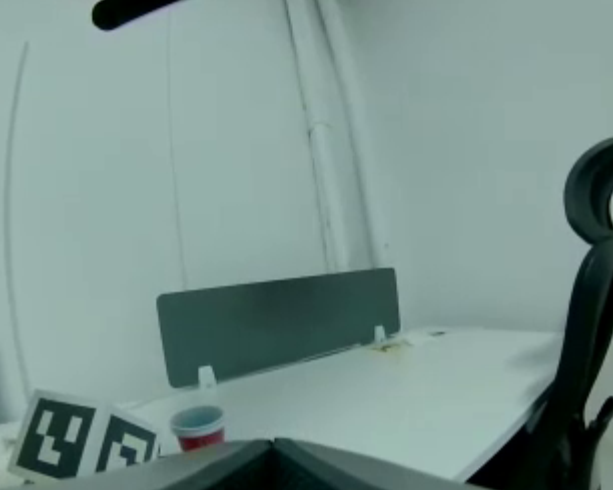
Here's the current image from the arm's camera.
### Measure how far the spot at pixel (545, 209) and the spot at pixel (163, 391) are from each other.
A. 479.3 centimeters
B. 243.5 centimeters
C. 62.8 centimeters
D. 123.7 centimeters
D. 123.7 centimeters

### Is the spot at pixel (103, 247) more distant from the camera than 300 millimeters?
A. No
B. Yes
B. Yes

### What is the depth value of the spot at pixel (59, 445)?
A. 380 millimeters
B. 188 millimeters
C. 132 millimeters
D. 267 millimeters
C. 132 millimeters

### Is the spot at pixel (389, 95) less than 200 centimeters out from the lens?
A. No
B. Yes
B. Yes

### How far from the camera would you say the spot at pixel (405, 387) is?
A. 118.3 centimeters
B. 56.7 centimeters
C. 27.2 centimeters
B. 56.7 centimeters

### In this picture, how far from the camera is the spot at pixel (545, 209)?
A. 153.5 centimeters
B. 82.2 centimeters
B. 82.2 centimeters

